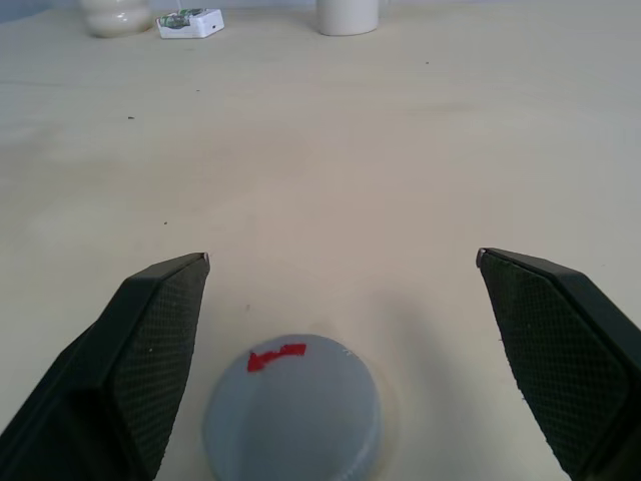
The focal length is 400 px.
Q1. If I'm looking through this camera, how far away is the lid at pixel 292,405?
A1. Approx. 11.0 cm.

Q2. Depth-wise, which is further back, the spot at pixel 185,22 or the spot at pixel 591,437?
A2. The spot at pixel 185,22.

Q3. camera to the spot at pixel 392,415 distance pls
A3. Approx. 11.6 cm.

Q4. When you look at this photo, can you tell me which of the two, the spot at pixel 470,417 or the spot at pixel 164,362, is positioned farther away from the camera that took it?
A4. The spot at pixel 470,417.

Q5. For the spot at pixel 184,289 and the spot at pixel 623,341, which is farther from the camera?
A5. The spot at pixel 184,289.

